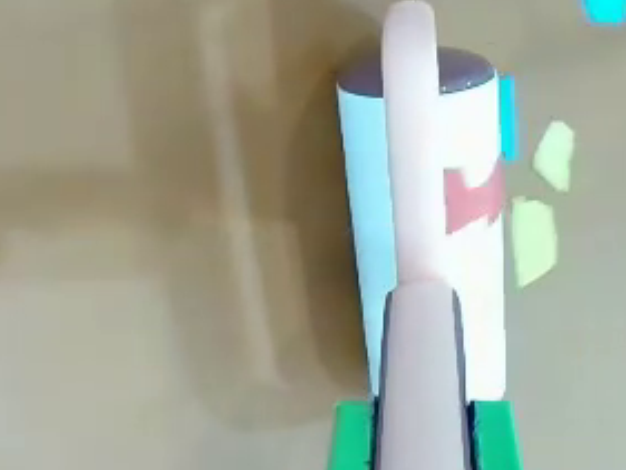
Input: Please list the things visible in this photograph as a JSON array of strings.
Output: ["white roller with a pale pink frame and grey handle", "green gripper fingers", "pale yellow-green pieces", "bright blue pieces", "brown surface"]
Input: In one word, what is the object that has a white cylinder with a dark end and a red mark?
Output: Roller
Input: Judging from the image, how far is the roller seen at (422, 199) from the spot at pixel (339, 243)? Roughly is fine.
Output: 7 cm
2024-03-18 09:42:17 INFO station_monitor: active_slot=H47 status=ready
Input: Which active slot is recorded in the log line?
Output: The active slot recorded is H47.
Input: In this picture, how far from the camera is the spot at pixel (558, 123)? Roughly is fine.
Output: 28 cm
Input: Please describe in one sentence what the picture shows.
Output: A white roller with a pale pink frame and a grey handle is seen from above between green gripper fingers, over a brown surface with a few pale yellow-green and bright blue pieces nearby.
